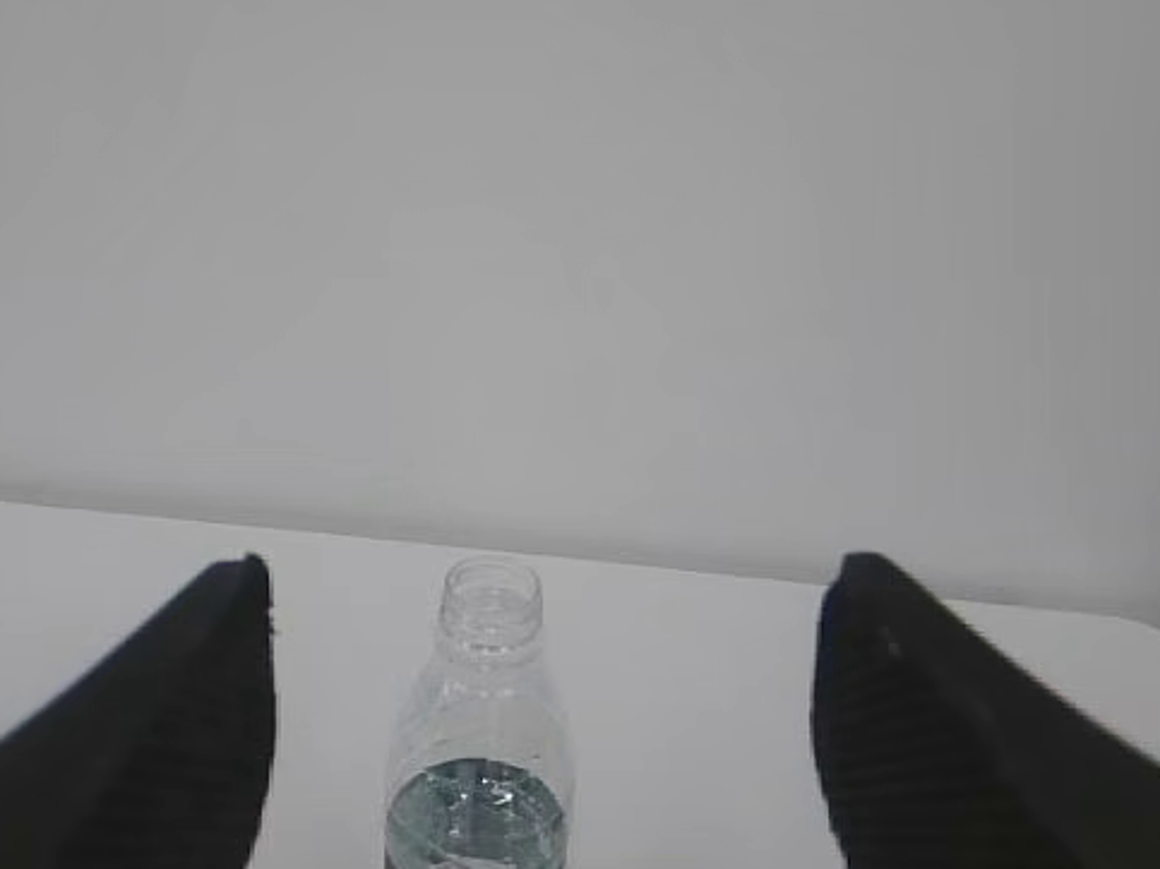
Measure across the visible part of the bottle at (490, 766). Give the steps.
Physical size ≈ 5.4 cm
Opposite edges: (390, 760), (572, 772)
Apparent size = √((572 - 390)² + (772 - 760)²) = 182 px
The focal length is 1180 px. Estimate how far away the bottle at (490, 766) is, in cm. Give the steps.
Depth = focal length × physical size / apparent size = 1180 × 5.4 / 182 = 35.0 cm
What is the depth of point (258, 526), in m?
0.648
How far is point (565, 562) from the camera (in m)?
0.637
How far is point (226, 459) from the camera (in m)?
0.658
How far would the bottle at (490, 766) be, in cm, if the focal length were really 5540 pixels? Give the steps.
Depth = focal length × physical size / apparent size = 5540 × 5.4 / 182 = 164.4 cm
